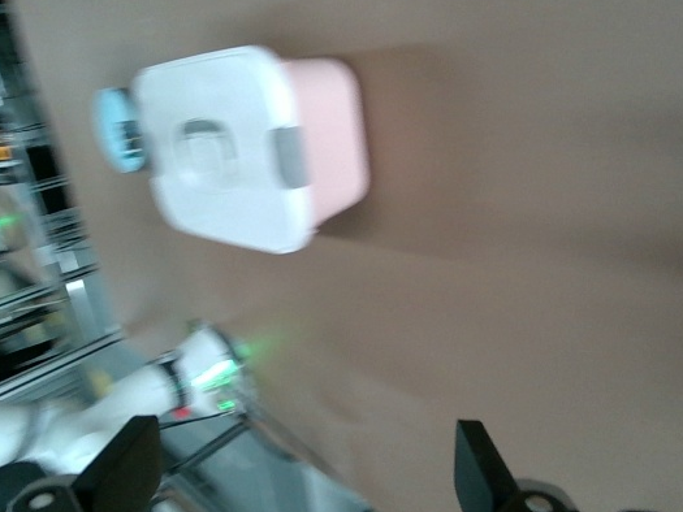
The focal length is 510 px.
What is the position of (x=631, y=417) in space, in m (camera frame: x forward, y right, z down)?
(0.535, 0.311, 0.174)

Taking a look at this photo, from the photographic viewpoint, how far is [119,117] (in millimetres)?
1108

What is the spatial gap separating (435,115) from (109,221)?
3.689 feet

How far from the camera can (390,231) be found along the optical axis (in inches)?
26.86

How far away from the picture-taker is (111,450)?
0.421 feet

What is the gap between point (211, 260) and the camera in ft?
3.497

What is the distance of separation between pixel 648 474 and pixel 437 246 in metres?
0.343

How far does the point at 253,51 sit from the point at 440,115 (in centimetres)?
21.5

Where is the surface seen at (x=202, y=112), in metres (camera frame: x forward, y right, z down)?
(0.614, -0.171, -0.176)

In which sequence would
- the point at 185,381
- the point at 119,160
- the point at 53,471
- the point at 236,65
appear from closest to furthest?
the point at 236,65 → the point at 53,471 → the point at 185,381 → the point at 119,160

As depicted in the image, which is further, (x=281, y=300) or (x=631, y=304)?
(x=281, y=300)

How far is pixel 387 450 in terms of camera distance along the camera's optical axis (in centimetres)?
87.4

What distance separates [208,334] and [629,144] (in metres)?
0.957

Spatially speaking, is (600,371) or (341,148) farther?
(341,148)

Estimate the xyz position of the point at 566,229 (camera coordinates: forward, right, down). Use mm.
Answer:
(511, 230, -27)

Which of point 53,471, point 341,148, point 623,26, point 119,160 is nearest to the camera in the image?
point 623,26

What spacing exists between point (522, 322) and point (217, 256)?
25.75 inches

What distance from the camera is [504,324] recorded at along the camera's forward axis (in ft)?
1.990

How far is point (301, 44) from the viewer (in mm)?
670

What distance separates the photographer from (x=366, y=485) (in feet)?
3.167

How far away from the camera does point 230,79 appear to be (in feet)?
1.817

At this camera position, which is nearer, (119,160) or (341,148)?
(341,148)

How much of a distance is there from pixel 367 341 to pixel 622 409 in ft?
1.220
